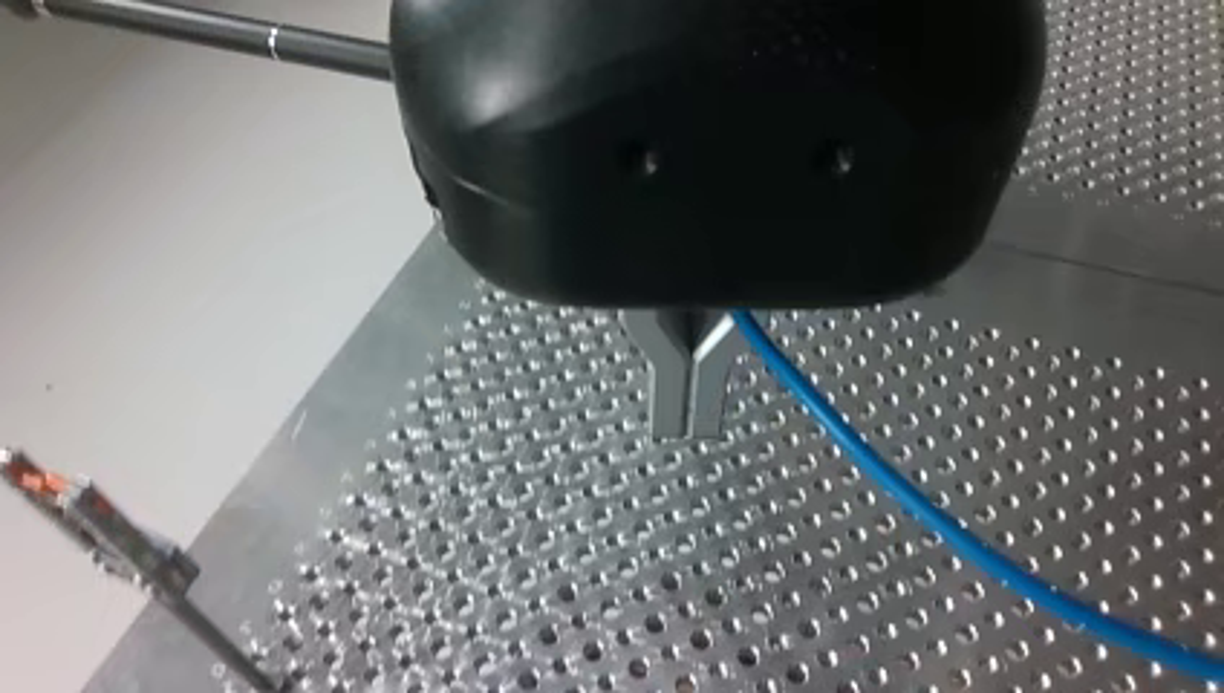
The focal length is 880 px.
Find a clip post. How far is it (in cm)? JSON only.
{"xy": [99, 526], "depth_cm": 23.3}
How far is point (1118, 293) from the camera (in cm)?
47.2
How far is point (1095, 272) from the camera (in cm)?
48.2
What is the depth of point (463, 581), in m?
0.384
